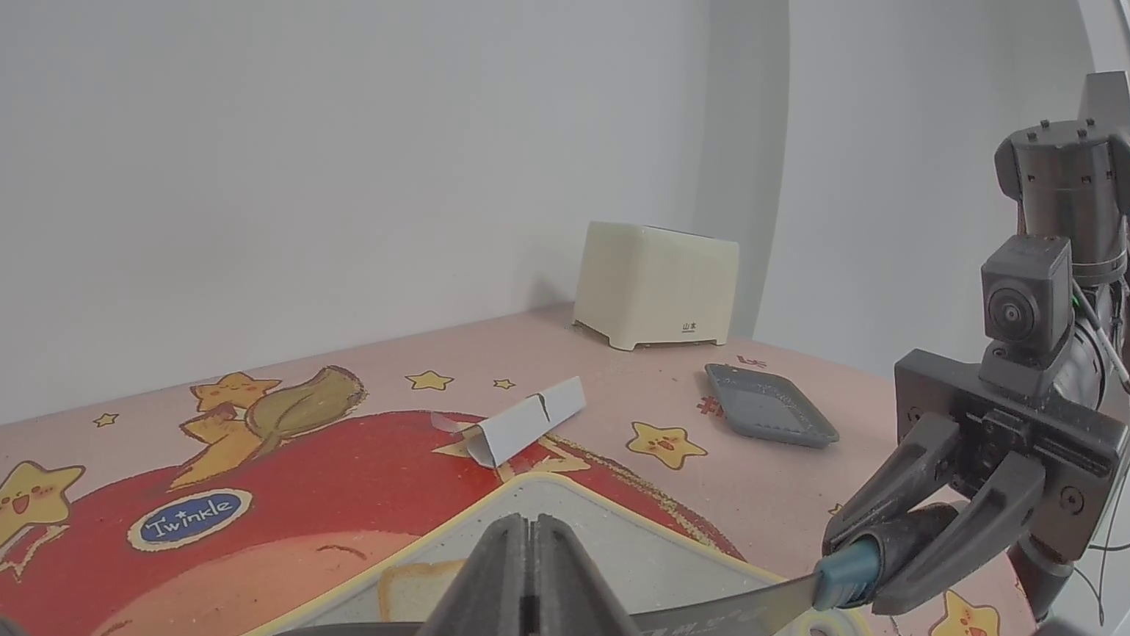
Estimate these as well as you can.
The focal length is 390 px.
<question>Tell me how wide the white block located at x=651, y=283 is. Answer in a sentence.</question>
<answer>The width of the white block located at x=651, y=283 is 148 mm.</answer>
